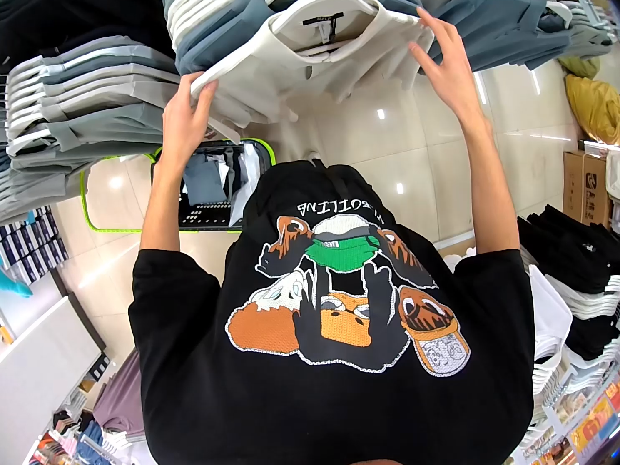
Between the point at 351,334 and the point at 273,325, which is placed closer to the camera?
the point at 351,334

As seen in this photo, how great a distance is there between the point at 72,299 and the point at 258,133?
229.4cm

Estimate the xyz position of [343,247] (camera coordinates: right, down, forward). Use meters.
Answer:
(0.042, 0.019, 0.318)

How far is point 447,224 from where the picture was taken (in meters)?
1.51

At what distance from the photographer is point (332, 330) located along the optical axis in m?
0.21

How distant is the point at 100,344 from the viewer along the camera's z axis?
65.85 inches

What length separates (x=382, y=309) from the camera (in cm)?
22.5

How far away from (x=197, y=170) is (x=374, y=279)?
1.03m

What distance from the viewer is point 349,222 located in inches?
13.90

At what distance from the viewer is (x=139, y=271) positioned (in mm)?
337

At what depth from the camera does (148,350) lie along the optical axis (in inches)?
9.61

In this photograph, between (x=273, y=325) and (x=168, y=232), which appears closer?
(x=273, y=325)

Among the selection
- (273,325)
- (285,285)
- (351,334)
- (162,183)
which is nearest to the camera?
(351,334)

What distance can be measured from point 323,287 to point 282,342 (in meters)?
0.07

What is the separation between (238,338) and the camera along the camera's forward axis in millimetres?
230

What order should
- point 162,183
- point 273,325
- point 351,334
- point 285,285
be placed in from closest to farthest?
point 351,334 → point 273,325 → point 285,285 → point 162,183

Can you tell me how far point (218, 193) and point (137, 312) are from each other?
2.872 feet

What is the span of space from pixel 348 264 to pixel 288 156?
44.13 inches

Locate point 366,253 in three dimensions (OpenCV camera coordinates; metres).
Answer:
(0.067, 0.025, 0.294)

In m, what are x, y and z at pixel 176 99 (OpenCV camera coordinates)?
(-0.184, -0.188, 0.289)

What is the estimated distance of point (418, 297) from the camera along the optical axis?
0.871ft

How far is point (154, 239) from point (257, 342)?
0.776 feet
